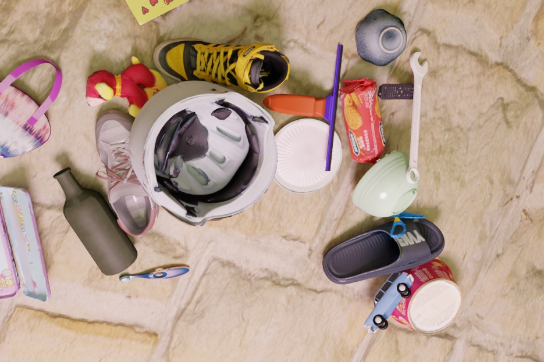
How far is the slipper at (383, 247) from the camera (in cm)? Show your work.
Edge pixels: (322, 264), (443, 235)
True span parallel to the image plane ~ 26.1 cm
Apparent span = sqrt((443 - 322)**2 + (264 - 235)**2) = 124 px
Focal length ~ 530 px
Distance = focal length * true span / apparent span = 530 * 26.1 / 124 = 111.6 cm
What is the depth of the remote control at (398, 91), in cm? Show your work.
Edge pixels: (377, 91), (413, 91)
True span parallel to the image plane ~ 7.1 cm
Apparent span = 413 - 377 = 36 px
Distance = focal length * true span / apparent span = 530 * 7.1 / 36 = 104.5 cm
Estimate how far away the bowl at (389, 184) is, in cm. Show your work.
Edge pixels: (355, 205), (406, 154)
True span parallel to the image plane ~ 14.7 cm
Apparent span = sqrt((406 - 355)**2 + (205 - 154)**2) = 72 px
Distance = focal length * true span / apparent span = 530 * 14.7 / 72 = 108.2 cm
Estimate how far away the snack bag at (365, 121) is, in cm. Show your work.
Edge pixels: (356, 79), (369, 163)
True span parallel to the image plane ~ 16.9 cm
Apparent span = sqrt((369 - 356)**2 + (163 - 79)**2) = 85 px
Distance = focal length * true span / apparent span = 530 * 16.9 / 85 = 105.4 cm
